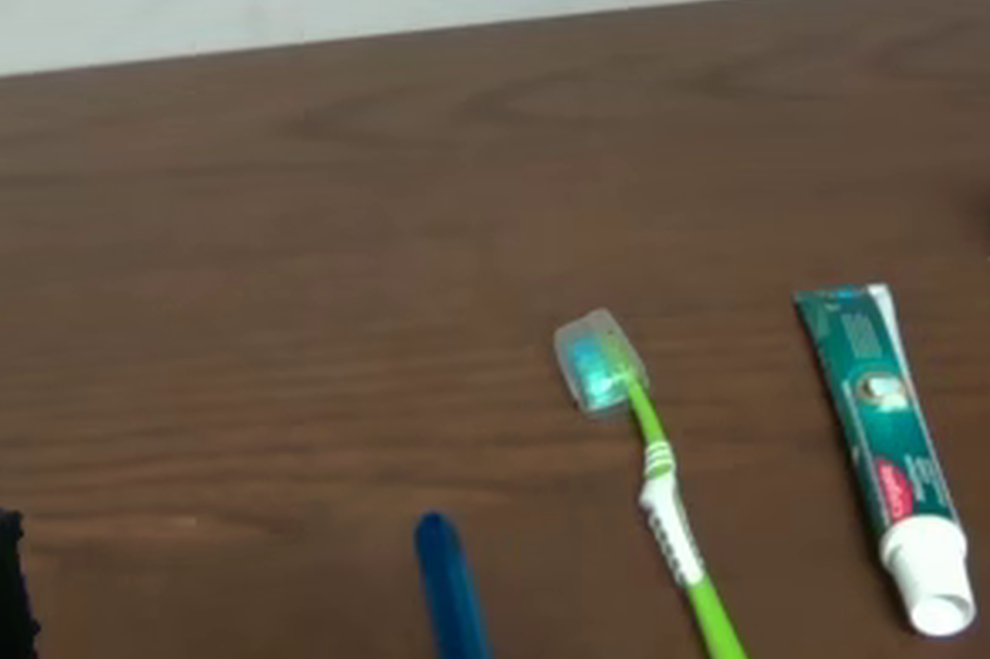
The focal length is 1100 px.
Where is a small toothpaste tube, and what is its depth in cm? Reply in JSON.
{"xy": [846, 315], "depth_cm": 36.7}
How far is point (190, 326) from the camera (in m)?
0.408
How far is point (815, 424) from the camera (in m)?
0.347
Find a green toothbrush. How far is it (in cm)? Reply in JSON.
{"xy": [599, 359], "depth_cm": 36.3}
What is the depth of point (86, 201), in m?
0.490
